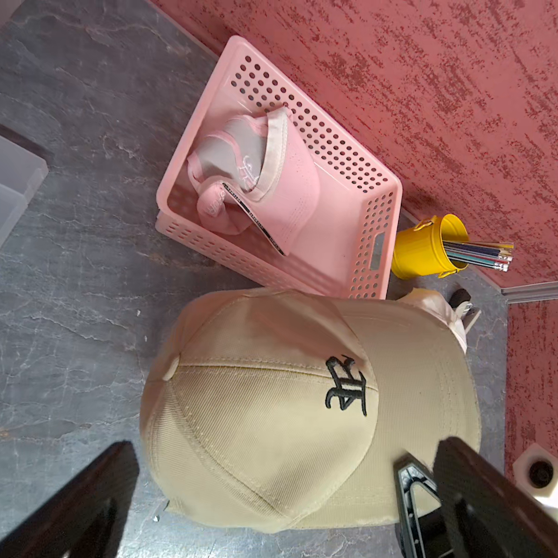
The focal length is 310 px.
Prompt: Horizontal alignment with the black embroidered logo seen at [345, 388] requires moving which way, left or right?
(A) right (B) left
Response: (A)

Prompt: By how much should the gripper move forward to bring its tips level with the black embroidered logo seen at [345, 388]?
(A) 37.4 centimeters (B) 17.2 centimeters (C) 81.4 centimeters (D) 7.9 centimeters
Response: (D)

